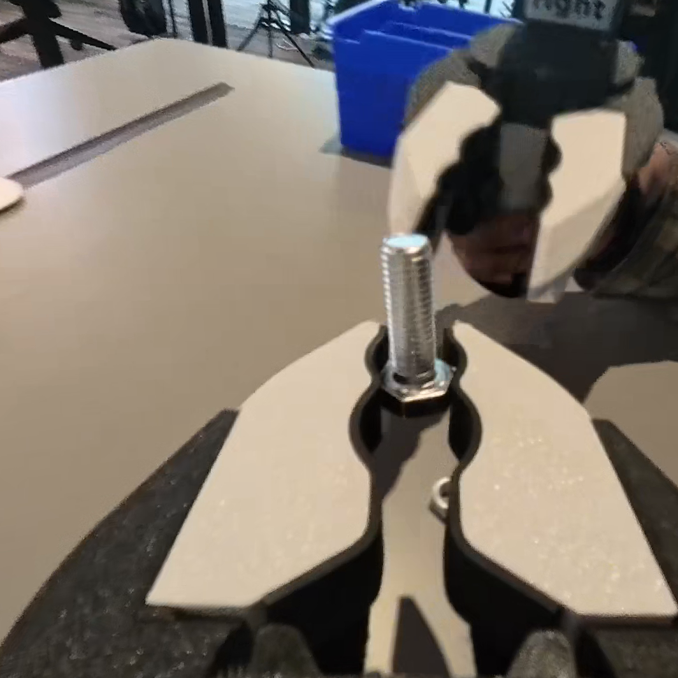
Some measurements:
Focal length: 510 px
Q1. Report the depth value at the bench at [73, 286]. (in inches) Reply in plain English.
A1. The camera is separated from the bench at [73, 286] by 13.0 inches.

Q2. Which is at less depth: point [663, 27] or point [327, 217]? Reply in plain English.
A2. Between point [327, 217] and point [663, 27], the nearer to the camera turns out to be point [327, 217].

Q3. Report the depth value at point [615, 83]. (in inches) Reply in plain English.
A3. The distance from the camera to point [615, 83] is 7.6 inches.

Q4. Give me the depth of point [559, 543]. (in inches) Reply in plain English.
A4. In camera coordinates, point [559, 543] has a depth of 2.6 inches.

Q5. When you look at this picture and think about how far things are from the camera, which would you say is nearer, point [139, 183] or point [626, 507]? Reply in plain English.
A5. Of point [139, 183] and point [626, 507], the shallower in depth is point [626, 507].

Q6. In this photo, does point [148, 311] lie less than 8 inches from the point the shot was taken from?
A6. No.

